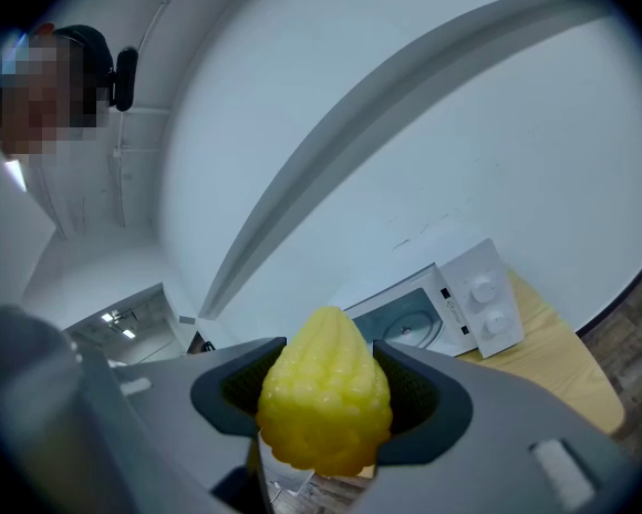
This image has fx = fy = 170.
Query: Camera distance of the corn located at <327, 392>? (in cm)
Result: Looks like 6.2 cm.
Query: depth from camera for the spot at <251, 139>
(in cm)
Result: Its depth is about 62.6 cm.
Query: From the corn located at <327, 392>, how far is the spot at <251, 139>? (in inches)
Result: Roughly 34.1 in.
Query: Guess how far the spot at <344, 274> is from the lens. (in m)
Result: Depth: 0.784 m.
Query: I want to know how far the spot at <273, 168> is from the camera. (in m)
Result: Roughly 0.609 m.
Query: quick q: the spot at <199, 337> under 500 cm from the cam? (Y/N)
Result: Y
